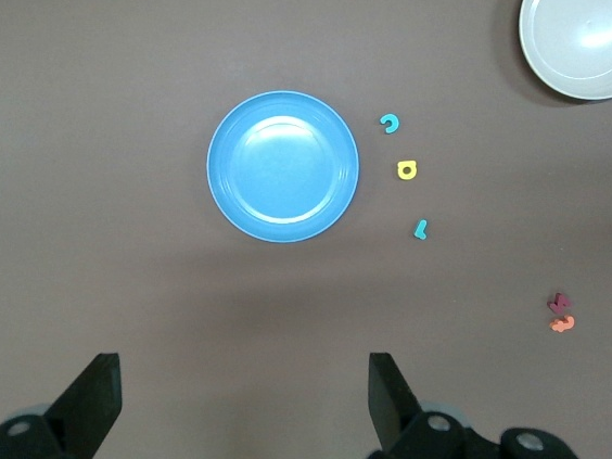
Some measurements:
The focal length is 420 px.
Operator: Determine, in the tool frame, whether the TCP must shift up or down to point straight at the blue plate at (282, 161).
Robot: up
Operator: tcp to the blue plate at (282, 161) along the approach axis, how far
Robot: 407 mm
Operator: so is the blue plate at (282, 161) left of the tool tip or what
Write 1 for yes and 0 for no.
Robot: 0
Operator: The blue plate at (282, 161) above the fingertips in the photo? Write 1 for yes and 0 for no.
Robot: 1
